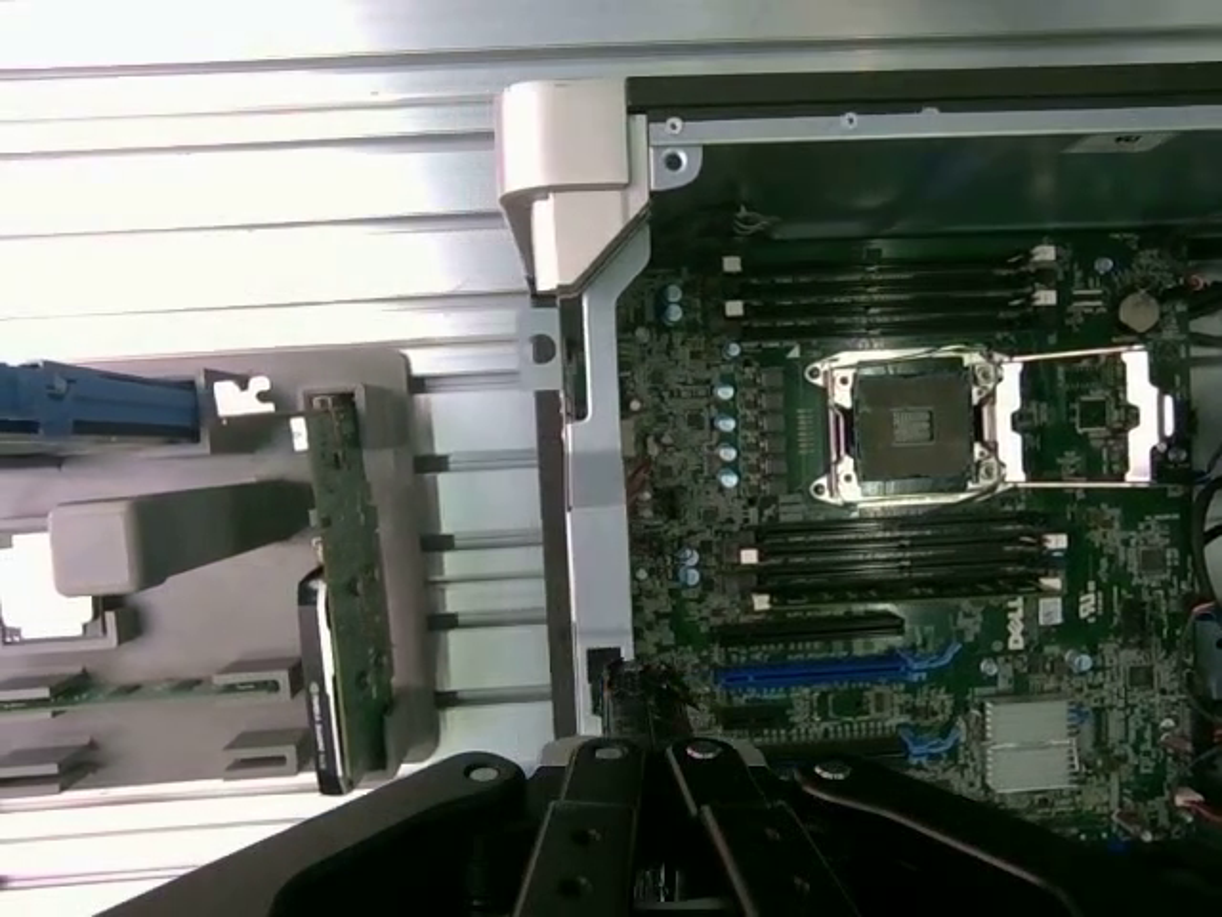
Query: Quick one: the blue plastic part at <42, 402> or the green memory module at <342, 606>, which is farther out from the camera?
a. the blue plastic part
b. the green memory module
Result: b. the green memory module
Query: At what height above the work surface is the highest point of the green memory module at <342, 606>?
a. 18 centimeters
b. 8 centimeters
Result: b. 8 centimeters
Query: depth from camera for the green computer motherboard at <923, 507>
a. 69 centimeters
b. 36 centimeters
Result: b. 36 centimeters
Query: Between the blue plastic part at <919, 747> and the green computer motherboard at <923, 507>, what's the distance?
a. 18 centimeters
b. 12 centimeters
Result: b. 12 centimeters
